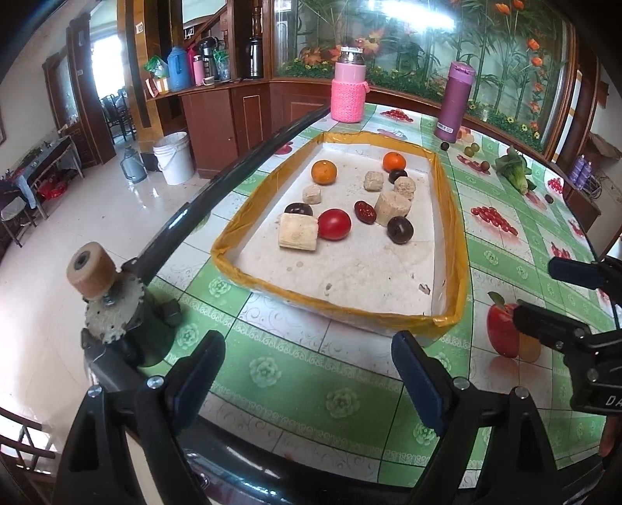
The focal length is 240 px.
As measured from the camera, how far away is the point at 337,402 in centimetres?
14.0

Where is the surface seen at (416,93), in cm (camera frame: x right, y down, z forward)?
(60.3, -95.6, 95.1)

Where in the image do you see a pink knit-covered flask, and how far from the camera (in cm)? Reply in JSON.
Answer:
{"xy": [347, 91], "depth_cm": 40.2}

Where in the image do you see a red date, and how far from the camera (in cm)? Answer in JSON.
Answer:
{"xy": [364, 212], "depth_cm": 23.8}

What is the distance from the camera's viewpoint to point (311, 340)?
0.168m

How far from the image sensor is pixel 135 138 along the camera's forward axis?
261.2cm

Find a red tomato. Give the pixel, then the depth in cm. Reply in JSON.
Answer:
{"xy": [334, 224], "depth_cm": 21.4}

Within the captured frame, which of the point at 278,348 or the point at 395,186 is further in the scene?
the point at 395,186

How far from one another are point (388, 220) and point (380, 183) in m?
0.067

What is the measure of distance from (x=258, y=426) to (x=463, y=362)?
0.534ft

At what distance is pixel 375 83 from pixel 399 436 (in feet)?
4.767

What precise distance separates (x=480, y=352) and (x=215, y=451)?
0.707ft

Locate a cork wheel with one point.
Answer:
(96,272)

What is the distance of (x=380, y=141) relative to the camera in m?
0.316

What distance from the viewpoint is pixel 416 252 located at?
0.220 metres

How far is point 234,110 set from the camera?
1176 mm

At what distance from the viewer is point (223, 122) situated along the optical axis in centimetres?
124.0

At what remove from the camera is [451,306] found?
0.459 feet

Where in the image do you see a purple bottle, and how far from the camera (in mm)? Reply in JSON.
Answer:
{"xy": [452, 102], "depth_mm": 383}

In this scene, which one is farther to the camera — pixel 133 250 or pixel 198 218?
pixel 133 250

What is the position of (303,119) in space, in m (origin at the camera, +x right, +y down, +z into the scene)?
(-0.008, -0.324, 0.449)
